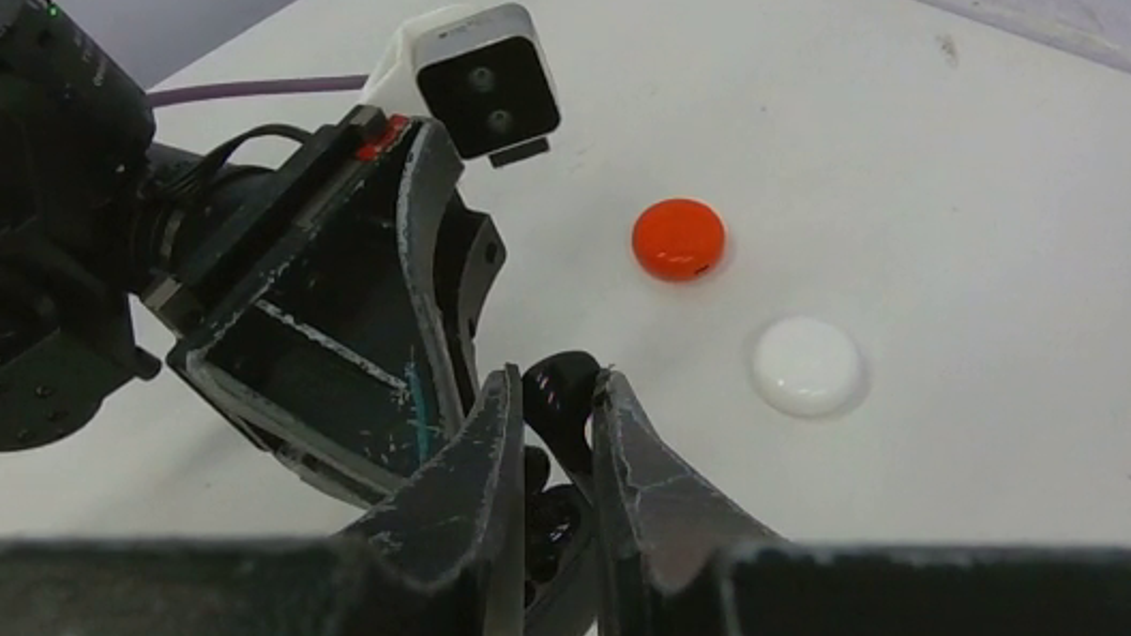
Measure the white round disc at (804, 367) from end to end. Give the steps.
Actual size ≈ 4.8 cm
Edges: (752, 367), (862, 367)
Size in the image = 862 - 752 = 110 px
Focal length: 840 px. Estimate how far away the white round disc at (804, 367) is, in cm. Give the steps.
Distance from the camera = focal length · actual size / size in the image = 840 · 4.8 / 110 = 36.7 cm
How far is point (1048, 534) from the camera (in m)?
0.330
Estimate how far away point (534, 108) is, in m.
0.286
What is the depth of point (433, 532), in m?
0.078
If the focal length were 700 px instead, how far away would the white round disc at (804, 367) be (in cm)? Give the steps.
Distance from the camera = focal length · actual size / size in the image = 700 · 4.8 / 110 = 30.5 cm
